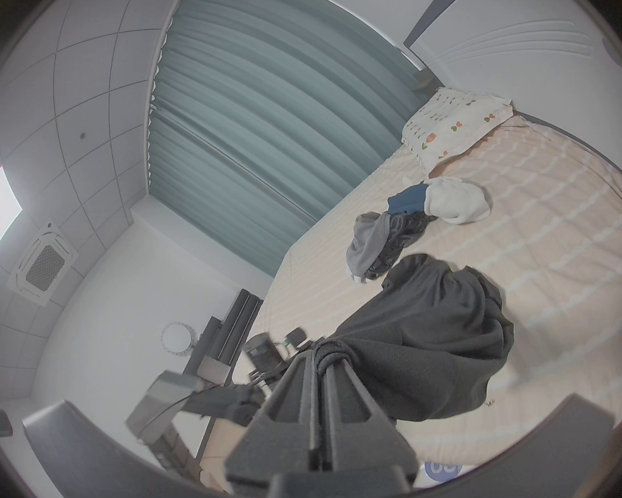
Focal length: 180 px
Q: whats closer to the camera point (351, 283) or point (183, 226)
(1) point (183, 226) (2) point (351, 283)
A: 2
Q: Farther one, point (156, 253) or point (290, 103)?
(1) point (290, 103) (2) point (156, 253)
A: 2
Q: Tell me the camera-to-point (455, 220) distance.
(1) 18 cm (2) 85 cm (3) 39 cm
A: 3
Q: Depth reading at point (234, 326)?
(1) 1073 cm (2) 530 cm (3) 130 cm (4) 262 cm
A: 4
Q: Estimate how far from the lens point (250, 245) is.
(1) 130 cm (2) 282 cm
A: 2
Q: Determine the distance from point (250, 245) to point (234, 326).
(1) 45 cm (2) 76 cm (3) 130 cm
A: 3
